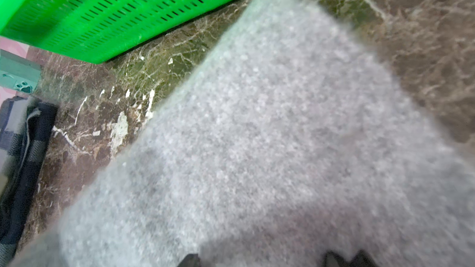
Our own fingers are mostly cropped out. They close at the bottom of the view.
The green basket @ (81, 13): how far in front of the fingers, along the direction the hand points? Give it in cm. 13.7 cm
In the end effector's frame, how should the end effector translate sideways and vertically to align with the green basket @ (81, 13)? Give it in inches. Left: 6.0 in, up: 4.3 in
